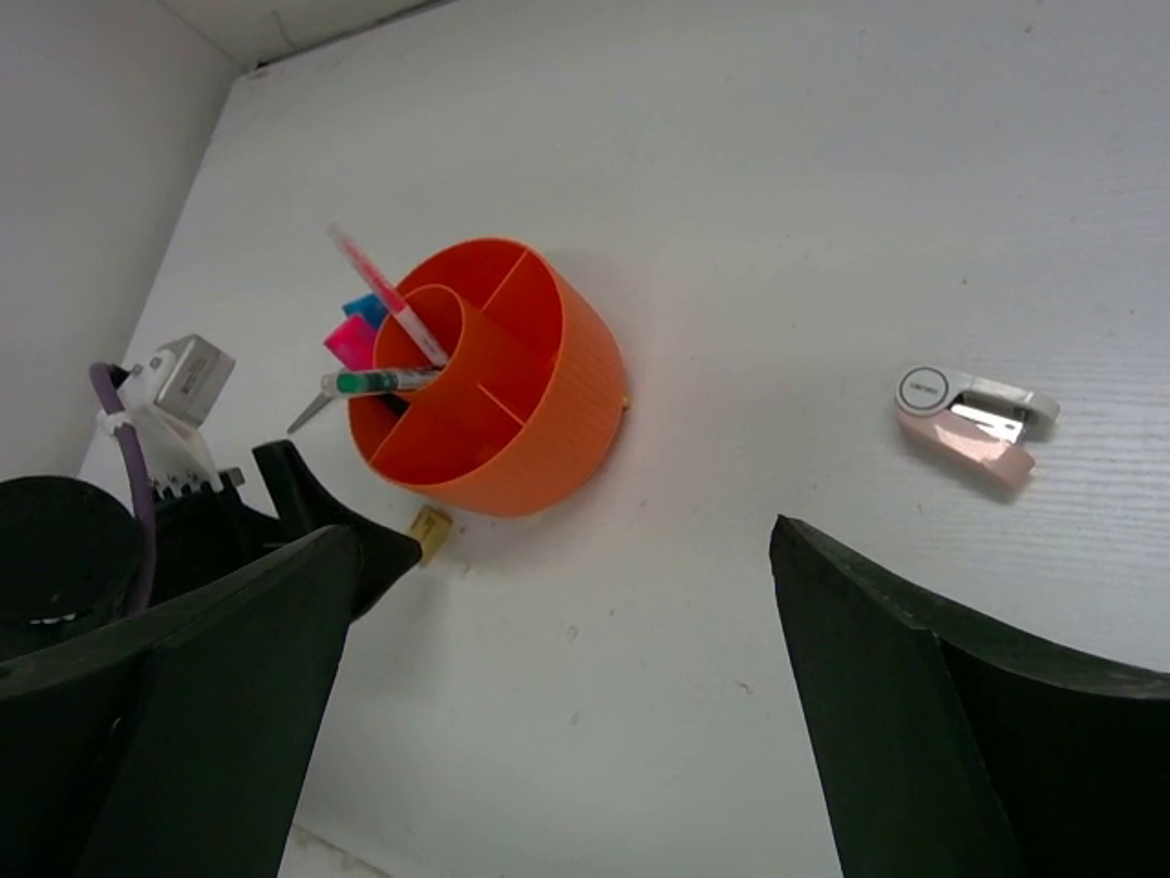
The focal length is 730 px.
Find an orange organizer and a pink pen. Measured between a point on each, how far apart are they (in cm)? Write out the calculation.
Orange organizer: pixel (554, 410), depth ≈ 35.7 cm
Pink pen: pixel (375, 282), depth ≈ 37.2 cm
Offset in the image plane ≈ 11.5 cm
Depth offset = 37.2 - 35.7 = 1.5 cm
Distance = sqrt(offset in the image plane^2 + depth offset^2) = sqrt(11.5^2 + 1.5^2) = 11.6 cm
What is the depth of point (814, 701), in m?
0.122
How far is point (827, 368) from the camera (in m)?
0.384
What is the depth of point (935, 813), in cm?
7.9
